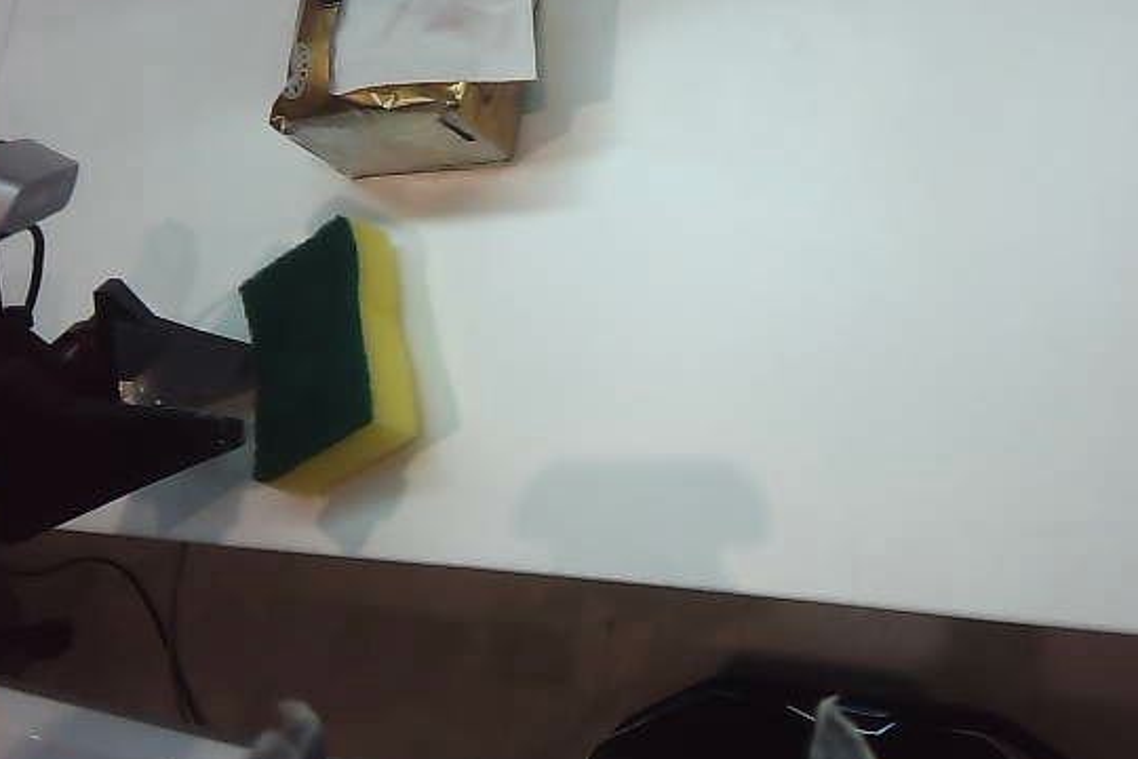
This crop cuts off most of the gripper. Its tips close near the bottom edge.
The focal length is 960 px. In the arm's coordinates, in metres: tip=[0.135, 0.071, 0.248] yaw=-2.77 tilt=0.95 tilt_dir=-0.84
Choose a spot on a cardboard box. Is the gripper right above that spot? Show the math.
Cardboard box: at (426, 125)
Going straight down, the gripper lands at: (1121, 680)
Offset right in the picture ≈ -0.197 m
Offset up in the picture ≈ 0.218 m
Picture right, in the arm's axes = (cos(yaw), sin(yaw)) = (cos(-2.77), sin(-2.77)) = (-0.932, -0.363)
Picture up, in the arm's axes = (-sin(yaw), cos(yaw)) = (0.363, -0.932)
Move = offset right * picture right + offset up * picture up = -0.197 * (-0.932, -0.363) + 0.218 * (0.363, -0.932) = (0.263, -0.132) m
New position = tip + move = (0.135, 0.071) + (0.263, -0.132) = (0.398, -0.061) m
Length of the move = sqrt(0.263^2 + (-0.132)^2) = 0.294 m
Lined up (within 0.02 m)? 0.294 >= 0.02, so no
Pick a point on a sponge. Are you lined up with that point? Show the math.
Sponge: at (338, 410)
Going straight down, the gripper lands at: (1121, 680)
Offset right in the picture ≈ -0.241 m
Offset up in the picture ≈ 0.104 m
Picture right, in the arm's axes = (cos(yaw), sin(yaw)) = (cos(-2.77), sin(-2.77)) = (-0.932, -0.363)
Picture up, in the arm's axes = (-sin(yaw), cos(yaw)) = (0.363, -0.932)
Move = offset right * picture right + offset up * picture up = -0.241 * (-0.932, -0.363) + 0.104 * (0.363, -0.932) = (0.262, -0.009) m
New position = tip + move = (0.135, 0.071) + (0.262, -0.009) = (0.397, 0.062) m
Length of the move = sqrt(0.262^2 + (-0.009)^2) = 0.262 m
Lined up (within 0.02 m)? 0.262 >= 0.02, so no
